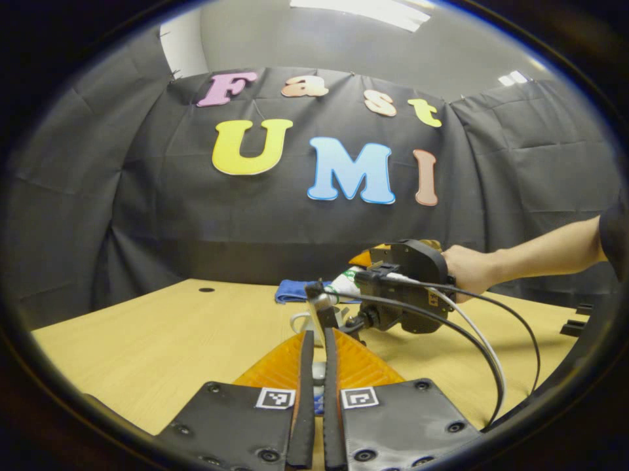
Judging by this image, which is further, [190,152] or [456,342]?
[190,152]

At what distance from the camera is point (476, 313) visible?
41.3 cm

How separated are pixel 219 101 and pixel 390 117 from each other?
3.060 feet

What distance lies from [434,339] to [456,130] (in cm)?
130.3

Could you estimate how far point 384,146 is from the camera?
2.927 ft

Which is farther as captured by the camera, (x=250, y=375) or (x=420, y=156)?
(x=420, y=156)

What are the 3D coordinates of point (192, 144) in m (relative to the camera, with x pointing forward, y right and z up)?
(0.752, -0.554, 0.475)

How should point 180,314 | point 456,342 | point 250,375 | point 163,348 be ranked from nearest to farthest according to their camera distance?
1. point 250,375
2. point 163,348
3. point 456,342
4. point 180,314

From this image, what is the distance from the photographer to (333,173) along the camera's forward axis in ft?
2.74

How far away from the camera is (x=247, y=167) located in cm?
78.7

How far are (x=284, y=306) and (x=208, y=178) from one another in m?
0.64

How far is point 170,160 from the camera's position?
0.72 metres

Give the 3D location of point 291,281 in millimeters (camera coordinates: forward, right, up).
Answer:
(743, -83, -191)

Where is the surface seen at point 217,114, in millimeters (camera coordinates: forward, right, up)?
(796, -481, 689)

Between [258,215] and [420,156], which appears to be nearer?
[258,215]

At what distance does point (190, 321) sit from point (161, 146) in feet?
2.96

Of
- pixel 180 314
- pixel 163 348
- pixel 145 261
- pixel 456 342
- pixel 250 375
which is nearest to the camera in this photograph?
pixel 250 375

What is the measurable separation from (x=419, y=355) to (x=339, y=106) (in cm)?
118.8

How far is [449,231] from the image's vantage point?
89.0 centimetres

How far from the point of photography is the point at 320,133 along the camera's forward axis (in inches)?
33.77

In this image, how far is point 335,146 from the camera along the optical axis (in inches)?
33.63

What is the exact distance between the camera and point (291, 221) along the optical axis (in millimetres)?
800

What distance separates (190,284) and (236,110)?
941mm
